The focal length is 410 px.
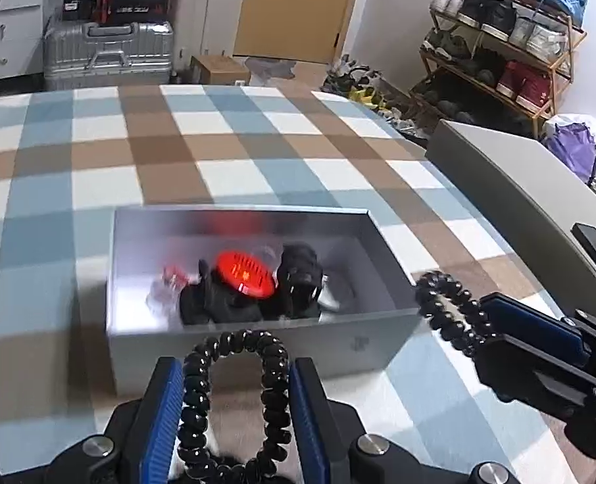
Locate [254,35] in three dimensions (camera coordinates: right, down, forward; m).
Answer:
(-0.212, -1.211, 2.149)

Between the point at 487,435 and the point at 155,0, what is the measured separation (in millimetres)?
1496

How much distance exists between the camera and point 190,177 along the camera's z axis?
0.382 m

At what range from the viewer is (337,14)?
2.257m

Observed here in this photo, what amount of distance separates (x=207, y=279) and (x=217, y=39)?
1.626 m

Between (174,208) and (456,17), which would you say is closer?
(174,208)

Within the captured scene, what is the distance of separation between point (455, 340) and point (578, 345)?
6.7cm

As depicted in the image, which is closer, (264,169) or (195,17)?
(264,169)

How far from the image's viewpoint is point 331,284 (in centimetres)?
31.7

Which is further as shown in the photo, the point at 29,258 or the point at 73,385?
the point at 29,258

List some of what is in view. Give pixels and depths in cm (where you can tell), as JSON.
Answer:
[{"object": "silver box", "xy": [322, 352]}, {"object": "worktop", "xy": [24, 241], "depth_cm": 26.5}, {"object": "round red disc", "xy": [243, 274], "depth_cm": 25.5}, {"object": "black spiral hair tie", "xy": [235, 406]}]

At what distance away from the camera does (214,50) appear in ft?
5.218

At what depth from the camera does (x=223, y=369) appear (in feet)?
0.693

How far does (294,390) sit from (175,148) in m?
0.367

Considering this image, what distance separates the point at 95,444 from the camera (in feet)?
0.224

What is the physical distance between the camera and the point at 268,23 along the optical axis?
6.976 ft

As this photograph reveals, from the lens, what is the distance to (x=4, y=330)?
206mm

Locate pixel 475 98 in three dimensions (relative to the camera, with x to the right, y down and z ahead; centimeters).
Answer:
(78.9, -62.2, 156.9)
